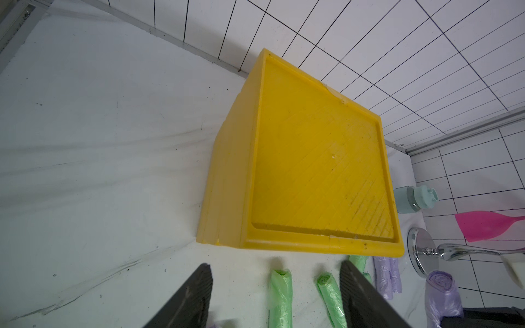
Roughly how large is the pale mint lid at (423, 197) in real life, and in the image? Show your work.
True size: about 7.1 cm
Edge pixels: (415, 199), (437, 194)
Apparent size = sqrt((437 - 415)^2 + (199 - 194)^2) = 23 px
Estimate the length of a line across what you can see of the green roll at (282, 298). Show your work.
True size: about 4.1 cm
Edge pixels: (268, 298), (292, 298)
Apparent size = 292 - 268 = 24 px
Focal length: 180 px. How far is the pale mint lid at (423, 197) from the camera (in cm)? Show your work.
Distance = focal length * true size / apparent size = 180 * 7.1 / 23 = 55.6 cm
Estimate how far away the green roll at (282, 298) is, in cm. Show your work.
Distance = focal length * true size / apparent size = 180 * 4.1 / 24 = 30.7 cm
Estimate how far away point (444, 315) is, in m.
0.25
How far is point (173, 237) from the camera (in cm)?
29.4
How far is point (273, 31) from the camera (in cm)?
40.0
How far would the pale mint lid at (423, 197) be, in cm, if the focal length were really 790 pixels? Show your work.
Distance = focal length * true size / apparent size = 790 * 7.1 / 23 = 243.9 cm
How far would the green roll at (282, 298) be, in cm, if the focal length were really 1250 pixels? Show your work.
Distance = focal length * true size / apparent size = 1250 * 4.1 / 24 = 213.5 cm
